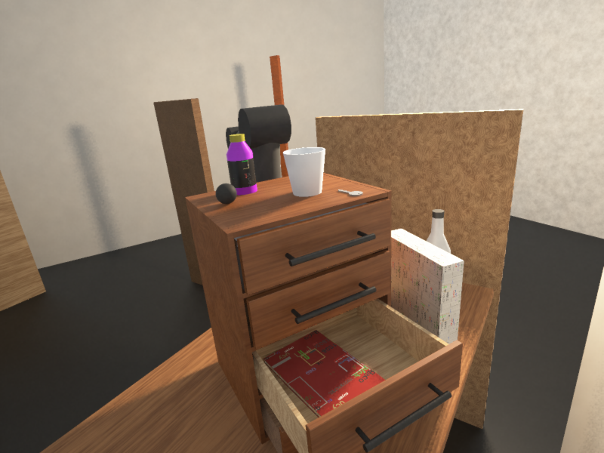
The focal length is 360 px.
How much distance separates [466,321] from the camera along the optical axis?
1.00 m

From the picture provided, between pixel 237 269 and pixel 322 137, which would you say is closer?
pixel 237 269

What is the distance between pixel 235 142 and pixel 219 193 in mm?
121

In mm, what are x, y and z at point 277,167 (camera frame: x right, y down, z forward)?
(-67, -162, 993)

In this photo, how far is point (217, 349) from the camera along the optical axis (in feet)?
2.90

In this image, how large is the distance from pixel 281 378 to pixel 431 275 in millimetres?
367

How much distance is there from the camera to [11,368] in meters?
2.03

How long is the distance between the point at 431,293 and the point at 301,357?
0.30 m

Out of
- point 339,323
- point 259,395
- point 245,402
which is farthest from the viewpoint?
point 339,323

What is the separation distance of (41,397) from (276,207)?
6.287 ft

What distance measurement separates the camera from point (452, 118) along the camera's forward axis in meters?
1.13

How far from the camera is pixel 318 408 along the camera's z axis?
0.61 m

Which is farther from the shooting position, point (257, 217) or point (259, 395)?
point (259, 395)

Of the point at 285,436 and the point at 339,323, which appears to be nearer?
the point at 285,436

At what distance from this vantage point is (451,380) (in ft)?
2.04

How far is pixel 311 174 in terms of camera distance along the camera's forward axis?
681mm

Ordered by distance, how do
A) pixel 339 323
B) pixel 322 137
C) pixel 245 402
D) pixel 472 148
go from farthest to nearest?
pixel 322 137 → pixel 472 148 → pixel 339 323 → pixel 245 402

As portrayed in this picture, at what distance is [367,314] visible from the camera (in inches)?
32.51

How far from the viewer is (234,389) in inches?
32.13

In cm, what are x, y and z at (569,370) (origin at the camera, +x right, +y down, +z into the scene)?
(124.8, 67.1, 169.0)

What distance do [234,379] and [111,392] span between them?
54.10 inches

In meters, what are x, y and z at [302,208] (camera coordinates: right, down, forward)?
(0.001, -0.032, 0.636)

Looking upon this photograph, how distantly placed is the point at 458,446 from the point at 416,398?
3.500 feet
